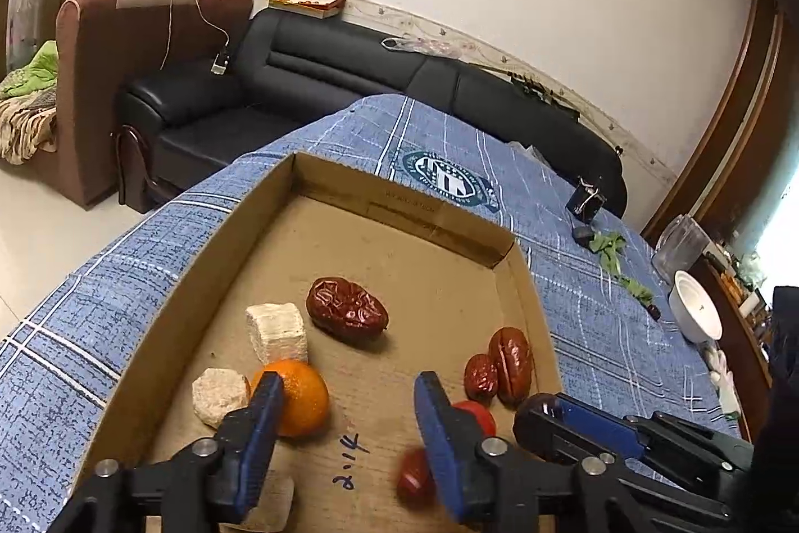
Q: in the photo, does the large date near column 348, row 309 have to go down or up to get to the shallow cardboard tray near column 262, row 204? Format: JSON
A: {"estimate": "up"}
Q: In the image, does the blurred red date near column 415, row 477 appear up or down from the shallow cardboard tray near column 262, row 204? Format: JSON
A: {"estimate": "down"}
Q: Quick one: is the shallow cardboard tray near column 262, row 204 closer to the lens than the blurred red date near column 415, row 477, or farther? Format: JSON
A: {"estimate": "farther"}
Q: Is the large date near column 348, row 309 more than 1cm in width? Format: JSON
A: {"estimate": true}
